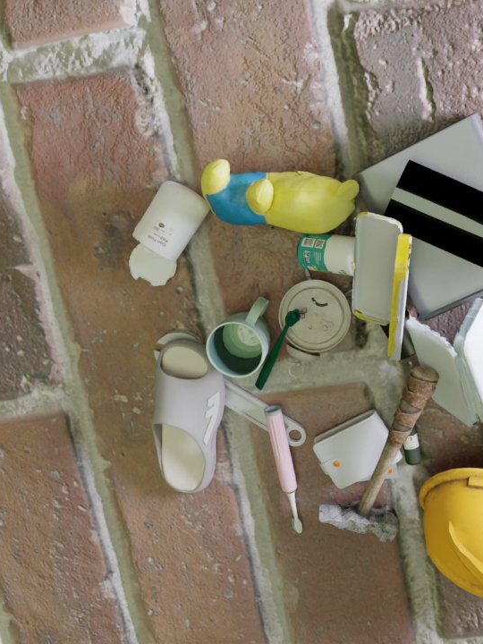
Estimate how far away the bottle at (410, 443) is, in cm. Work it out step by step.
Edges: (412, 428), (419, 464)
True size across the line of sight ~ 5.6 cm
Apparent size = sqrt((419 - 412)**2 + (464 - 428)**2) = 37 px
Focal length ~ 820 px
Depth = focal length * true size / apparent size = 820 * 5.6 / 37 = 124.1 cm
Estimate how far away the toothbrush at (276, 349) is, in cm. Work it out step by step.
Edges: (296, 309), (256, 389)
True size across the line of sight ~ 13.0 cm
Apparent size = sqrt((296 - 256)**2 + (389 - 309)**2) = 89 px
Depth = focal length * true size / apparent size = 820 * 13.0 / 89 = 119.8 cm
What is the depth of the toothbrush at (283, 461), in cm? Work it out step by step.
Edges: (271, 405), (301, 533)
True size across the line of sight ~ 20.5 cm
Apparent size = sqrt((301 - 271)**2 + (533 - 405)**2) = 131 px
Depth = focal length * true size / apparent size = 820 * 20.5 / 131 = 128.3 cm
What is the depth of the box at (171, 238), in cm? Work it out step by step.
Edges: (186, 186), (135, 279)
True size across the line of sight ~ 15.5 cm
Apparent size = sqrt((186 - 135)**2 + (279 - 186)**2) = 106 px
Depth = focal length * true size / apparent size = 820 * 15.5 / 106 = 119.9 cm
